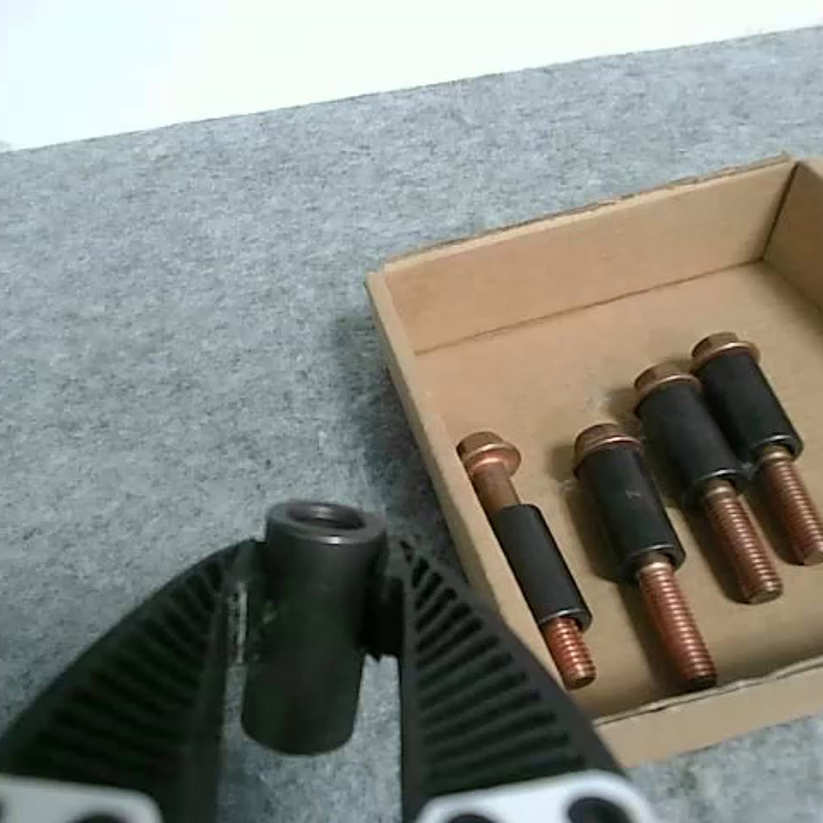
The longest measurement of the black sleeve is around 0.040 m.
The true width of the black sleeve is 0.022 m.
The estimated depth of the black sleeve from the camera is 0.119 m.
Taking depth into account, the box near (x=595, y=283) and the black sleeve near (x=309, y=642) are 0.191 m apart.
